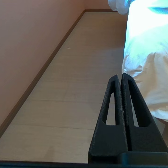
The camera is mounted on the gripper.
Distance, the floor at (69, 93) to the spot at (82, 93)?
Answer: approx. 9.4 cm
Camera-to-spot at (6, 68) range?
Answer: approx. 91.0 cm
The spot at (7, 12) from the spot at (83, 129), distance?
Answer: approx. 75.9 cm
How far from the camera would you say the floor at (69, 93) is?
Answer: approx. 106.4 cm
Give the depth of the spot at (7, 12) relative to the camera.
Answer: approx. 89.3 cm
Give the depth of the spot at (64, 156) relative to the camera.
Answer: approx. 76.3 cm
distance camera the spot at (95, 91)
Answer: approx. 104.3 cm
